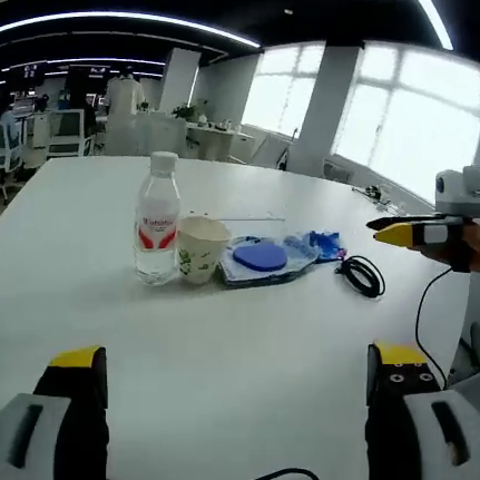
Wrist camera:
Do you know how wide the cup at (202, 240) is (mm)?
56mm
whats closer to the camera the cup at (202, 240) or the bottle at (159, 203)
the bottle
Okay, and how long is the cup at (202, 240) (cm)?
9.2cm
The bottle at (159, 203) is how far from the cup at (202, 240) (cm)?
7.3cm
